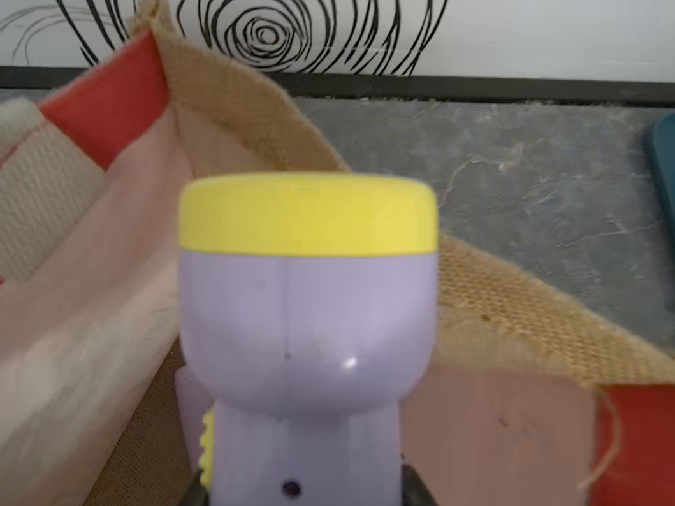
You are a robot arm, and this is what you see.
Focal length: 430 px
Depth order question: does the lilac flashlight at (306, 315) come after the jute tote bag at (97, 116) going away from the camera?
no
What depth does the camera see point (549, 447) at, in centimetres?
15.5
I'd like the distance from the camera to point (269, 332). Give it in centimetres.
6.5
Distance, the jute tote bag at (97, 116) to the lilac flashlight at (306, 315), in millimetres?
90
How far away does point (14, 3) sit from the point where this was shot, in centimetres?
31.5
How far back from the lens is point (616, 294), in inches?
15.1
